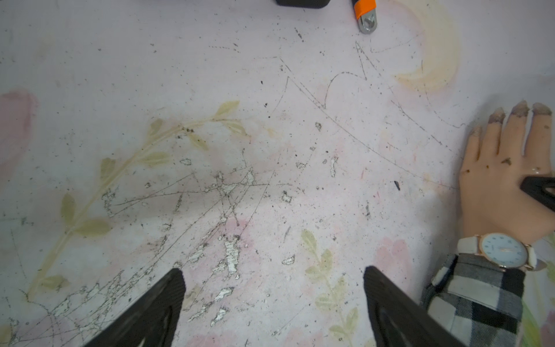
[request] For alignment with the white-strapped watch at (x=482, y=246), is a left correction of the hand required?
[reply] Nope
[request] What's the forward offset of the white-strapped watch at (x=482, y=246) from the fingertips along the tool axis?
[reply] 87 mm
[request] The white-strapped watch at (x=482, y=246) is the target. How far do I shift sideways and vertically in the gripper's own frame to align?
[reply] Right by 222 mm and down by 74 mm
